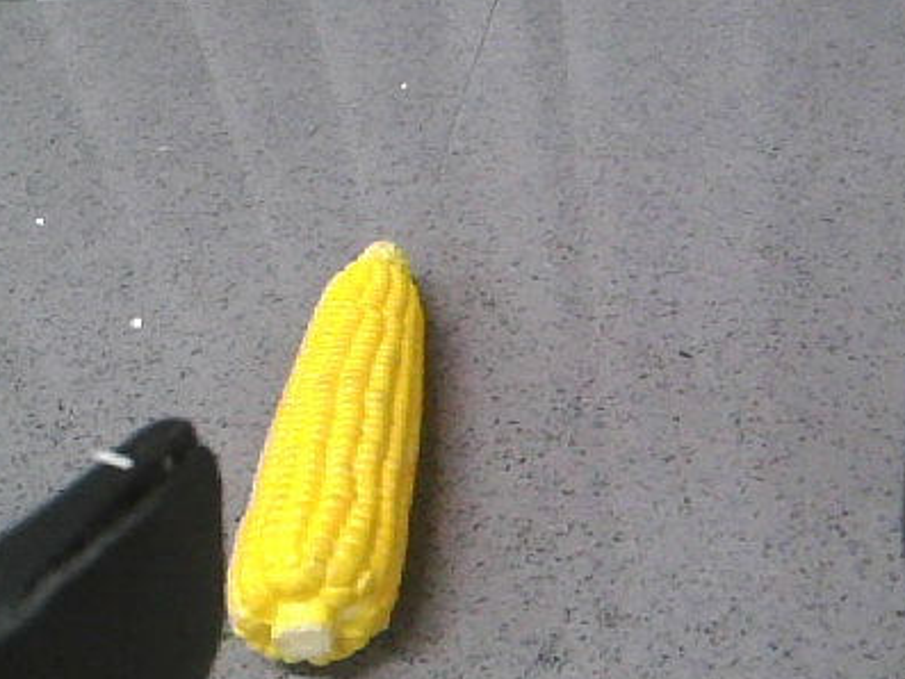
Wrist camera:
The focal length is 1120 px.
Teleop here, how wide is the corn at pixel 315,568 so I can set the jaws?
A: 4.6cm B: 2.9cm
Answer: A
Report the depth value at the corn at pixel 315,568.
A: 14.2cm B: 31.0cm
Answer: B
